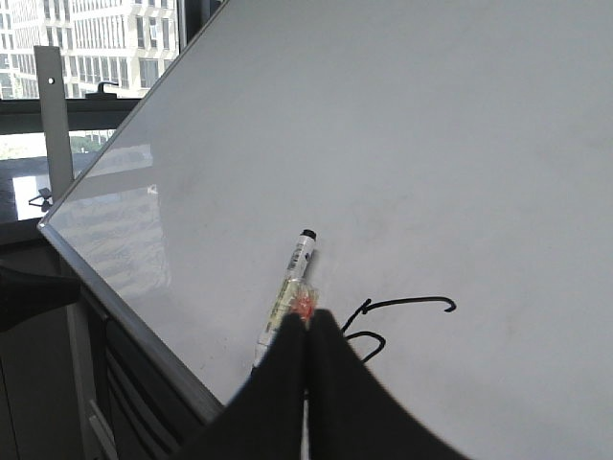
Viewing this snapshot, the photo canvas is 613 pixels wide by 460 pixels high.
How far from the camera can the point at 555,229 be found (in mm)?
319

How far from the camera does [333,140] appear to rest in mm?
502

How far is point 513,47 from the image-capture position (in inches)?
16.60

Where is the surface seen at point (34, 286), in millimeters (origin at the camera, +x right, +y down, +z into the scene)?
(-239, 57, 410)

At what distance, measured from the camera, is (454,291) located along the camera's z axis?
1.103 feet

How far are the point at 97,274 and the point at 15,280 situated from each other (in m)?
0.24

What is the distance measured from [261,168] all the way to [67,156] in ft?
1.47

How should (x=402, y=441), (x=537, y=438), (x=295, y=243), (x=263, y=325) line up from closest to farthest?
1. (x=402, y=441)
2. (x=537, y=438)
3. (x=263, y=325)
4. (x=295, y=243)

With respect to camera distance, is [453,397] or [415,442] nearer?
[415,442]

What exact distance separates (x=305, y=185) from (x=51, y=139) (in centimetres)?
53.3

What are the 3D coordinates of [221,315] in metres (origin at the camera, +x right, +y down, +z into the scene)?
(-0.086, 0.093, 0.456)

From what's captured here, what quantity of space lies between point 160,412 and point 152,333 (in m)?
0.12

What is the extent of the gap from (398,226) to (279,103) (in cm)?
28.1

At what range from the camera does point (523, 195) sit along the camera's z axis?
345mm

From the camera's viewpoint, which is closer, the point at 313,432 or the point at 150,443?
the point at 313,432

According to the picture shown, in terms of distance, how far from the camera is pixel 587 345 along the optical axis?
274 millimetres

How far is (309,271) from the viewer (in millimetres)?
425

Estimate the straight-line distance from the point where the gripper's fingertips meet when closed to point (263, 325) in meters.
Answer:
0.31

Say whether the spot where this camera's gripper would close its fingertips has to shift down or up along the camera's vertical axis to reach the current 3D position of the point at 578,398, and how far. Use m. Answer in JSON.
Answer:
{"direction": "down", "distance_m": 0.067}

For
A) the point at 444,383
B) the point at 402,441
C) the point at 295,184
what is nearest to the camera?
the point at 402,441

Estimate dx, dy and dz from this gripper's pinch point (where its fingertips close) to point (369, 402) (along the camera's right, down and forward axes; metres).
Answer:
(0.009, -0.003, -0.043)

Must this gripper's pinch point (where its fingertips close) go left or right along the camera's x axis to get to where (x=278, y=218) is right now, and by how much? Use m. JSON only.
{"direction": "left", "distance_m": 0.034}

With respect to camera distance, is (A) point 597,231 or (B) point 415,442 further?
(A) point 597,231

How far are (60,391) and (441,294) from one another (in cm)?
97.2

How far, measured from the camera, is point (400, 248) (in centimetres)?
38.2

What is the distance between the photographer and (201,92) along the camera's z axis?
29.13 inches

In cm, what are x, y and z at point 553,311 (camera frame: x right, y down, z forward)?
(15.0, 5.7, 29.3)
